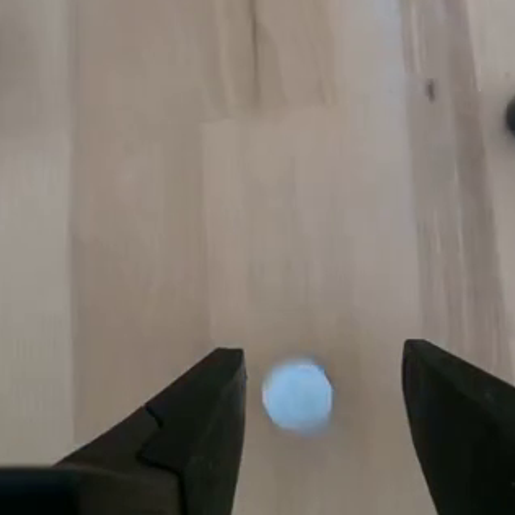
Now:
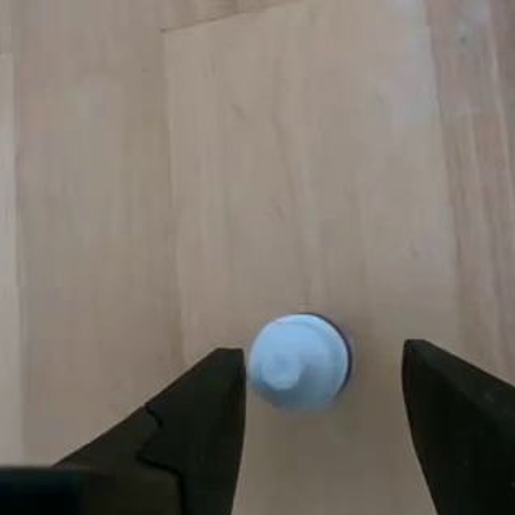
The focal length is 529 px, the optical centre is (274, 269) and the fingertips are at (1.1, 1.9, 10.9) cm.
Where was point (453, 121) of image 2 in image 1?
[425, 213]
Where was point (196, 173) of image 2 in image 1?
[225, 234]
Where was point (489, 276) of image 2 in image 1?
[445, 330]
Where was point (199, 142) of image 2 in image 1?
[229, 210]
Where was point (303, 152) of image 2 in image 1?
[312, 225]
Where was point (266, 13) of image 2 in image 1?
[287, 114]
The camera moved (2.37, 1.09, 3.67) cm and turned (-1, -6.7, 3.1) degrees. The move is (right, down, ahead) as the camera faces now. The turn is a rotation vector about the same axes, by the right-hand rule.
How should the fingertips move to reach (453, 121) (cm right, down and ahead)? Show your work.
Match in image 1: (425, 213)
Lens distortion: small
Without the rotation = (425, 213) rotated by (1, 6.7, -3.1) degrees = (491, 191)
Shift in y = 191 − 121 = 70 px
Pixels from centre = 191 − 269 = -78 px
Depth = (focal length × move down − pixels from centre × move ahead) / shift = (529 × 1.09 − (-78) × 3.67) / 70 = (576.61 − (-286.26)) / 70 = 862.87 / 70 = 12.3 cm
Right of the camera = (x − centre x) × depth / focal length = (453 − 274) × 12.3 / 529 = 4.2 cm
Down from the camera = (y − centre y) × depth / focal length = (121 − 269) × 12.3 / 529 = -3.4 cm
Offset = (right, down, depth) − fingertips = (4.2, -3.4, 12.3) − (1.1, 1.9, 10.9) = (3.1, -5.3, 1.4) cm
Would closing now pinch that exact spot? no
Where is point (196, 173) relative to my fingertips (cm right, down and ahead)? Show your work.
Match in image 1: (225, 234)
Lens distortion: small
Without the rotation = (225, 234) rotated by (1, 6.7, -3.1) degrees = (285, 226)
Shift in x = 285 − 196 = 89 px
Pixels from centre = 285 − 274 = 11 px
Depth = (focal length × move right − pixels from centre × move ahead) / shift = (529 × 2.37 − 11 × 3.67) / 89 = (1253.73 − 40.37) / 89 = 1213.36 / 89 = 13.6 cm
Right of the camera = (x − centre x) × depth / focal length = (196 − 274) × 13.6 / 529 = -2.0 cm
Down from the camera = (y − centre y) × depth / focal length = (173 − 269) × 13.6 / 529 = -2.5 cm
Offset = (right, down, depth) − fingertips = (-2.0, -2.5, 13.6) − (1.1, 1.9, 10.9) = (-3.1, -4.4, 2.7) cm
Would closing now pinch that exact spot? no
